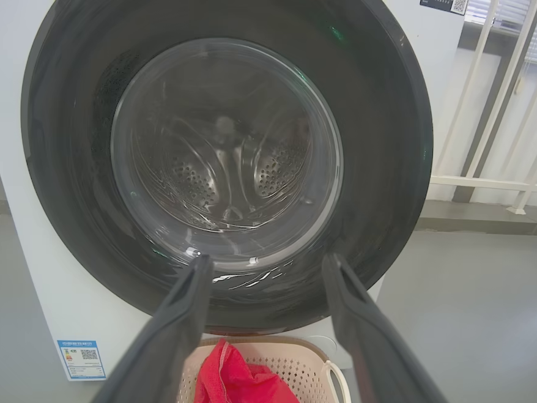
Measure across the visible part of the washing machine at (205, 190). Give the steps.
Actual span ≈ 57.0 cm
Endpoints: (5, 190), (426, 190)
Apparent span = 426 - 5 = 421 px
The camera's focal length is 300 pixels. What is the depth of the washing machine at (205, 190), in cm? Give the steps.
Distance = focal length · actual span / apparent span = 300 · 57.0 / 421 = 40.6 cm
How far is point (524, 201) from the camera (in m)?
1.504
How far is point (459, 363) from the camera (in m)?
0.785
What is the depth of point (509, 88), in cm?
130.3
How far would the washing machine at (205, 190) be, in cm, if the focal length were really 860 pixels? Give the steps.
Distance = focal length · actual span / apparent span = 860 · 57.0 / 421 = 116.4 cm
